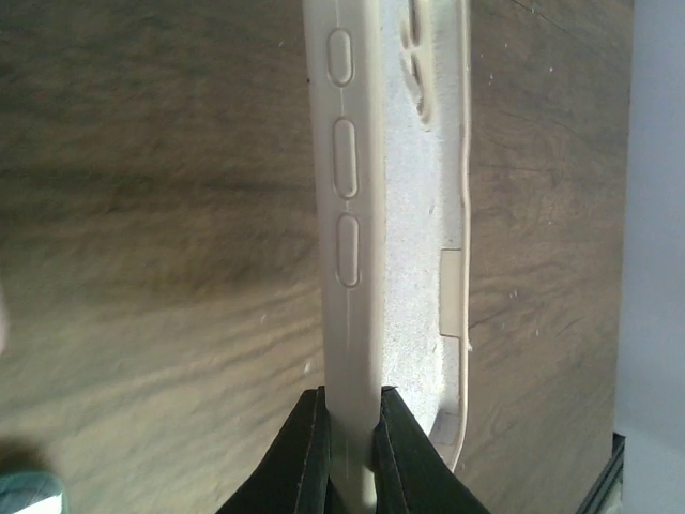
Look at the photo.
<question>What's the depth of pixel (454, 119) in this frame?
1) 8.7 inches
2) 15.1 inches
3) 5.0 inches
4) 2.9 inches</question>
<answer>3)</answer>
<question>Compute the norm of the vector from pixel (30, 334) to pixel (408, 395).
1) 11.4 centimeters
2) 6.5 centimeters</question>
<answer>1)</answer>
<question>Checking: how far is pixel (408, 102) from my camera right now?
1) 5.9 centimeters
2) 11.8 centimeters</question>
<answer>2)</answer>
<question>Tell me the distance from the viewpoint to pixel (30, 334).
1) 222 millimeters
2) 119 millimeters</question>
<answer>2)</answer>
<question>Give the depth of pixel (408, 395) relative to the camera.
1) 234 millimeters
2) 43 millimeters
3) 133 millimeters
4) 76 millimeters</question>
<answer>3)</answer>
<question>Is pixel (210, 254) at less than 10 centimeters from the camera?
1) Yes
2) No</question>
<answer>2)</answer>
